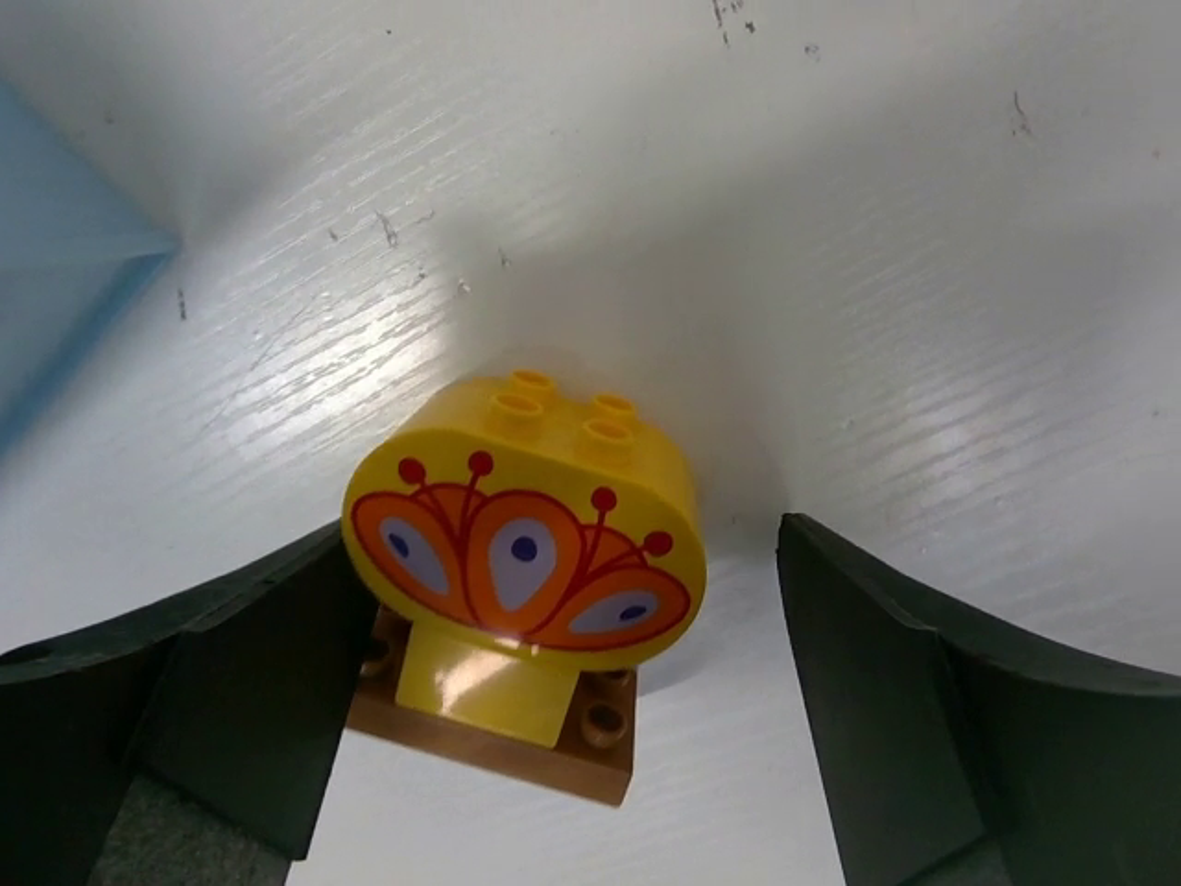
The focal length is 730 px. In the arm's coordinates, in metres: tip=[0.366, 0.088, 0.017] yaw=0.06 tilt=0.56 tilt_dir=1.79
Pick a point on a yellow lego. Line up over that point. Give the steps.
Yellow lego: pixel (523, 517)
Going straight down, the gripper lands at: (578, 530)
Gap right in the image ≈ -0.003 m
Gap up in the image ≈ 0.021 m
Image right, in the arm's axes = (cos(yaw), sin(yaw)) = (cos(0.06), sin(0.06)) = (0.998, 0.060)
Image up, in the arm's axes = (-sin(yaw), cos(yaw)) = (-0.060, 0.998)
Move = gap right * image right + gap up * image up = -0.003 * (0.998, 0.060) + 0.021 * (-0.060, 0.998) = (-0.004, 0.021) m
New position = tip + move = (0.366, 0.088) + (-0.004, 0.021) = (0.362, 0.109) m
Distance to move = sqrt((-0.004)^2 + 0.021^2) = 0.021 m
Lined up before moving (within 0.02 m)? 0.021 >= 0.02, so no
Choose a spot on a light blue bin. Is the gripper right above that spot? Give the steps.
Light blue bin: pixel (80, 250)
Going straight down, the gripper lands at: (578, 530)
Gap right in the image ≈ -0.081 m
Gap up in the image ≈ 0.057 m
Image right, in the arm's axes = (cos(yaw), sin(yaw)) = (cos(0.06), sin(0.06)) = (0.998, 0.060)
Image up, in the arm's axes = (-sin(yaw), cos(yaw)) = (-0.060, 0.998)
Move = gap right * image right + gap up * image up = -0.081 * (0.998, 0.060) + 0.057 * (-0.060, 0.998) = (-0.084, 0.052) m
New position = tip + move = (0.366, 0.088) + (-0.084, 0.052) = (0.282, 0.140) m
Distance to move = sqrt((-0.084)^2 + 0.052^2) = 0.099 m
Lined up (within 0.02 m)? 0.099 >= 0.02, so no
